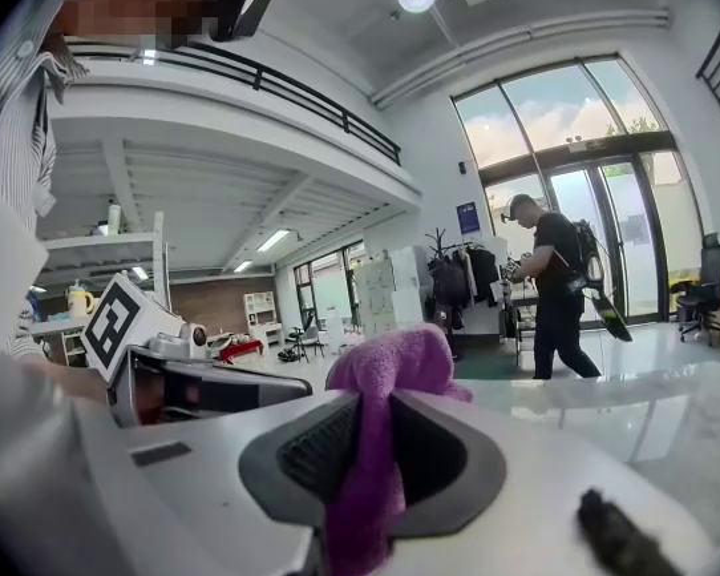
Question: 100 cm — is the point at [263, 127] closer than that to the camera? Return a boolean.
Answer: false

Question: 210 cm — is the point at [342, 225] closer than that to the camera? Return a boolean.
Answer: false

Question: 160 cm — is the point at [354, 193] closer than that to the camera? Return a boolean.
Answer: false

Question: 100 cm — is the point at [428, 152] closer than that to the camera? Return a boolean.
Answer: false

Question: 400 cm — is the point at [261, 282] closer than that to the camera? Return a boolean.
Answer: false

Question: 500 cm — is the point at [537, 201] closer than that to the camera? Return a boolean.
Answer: true

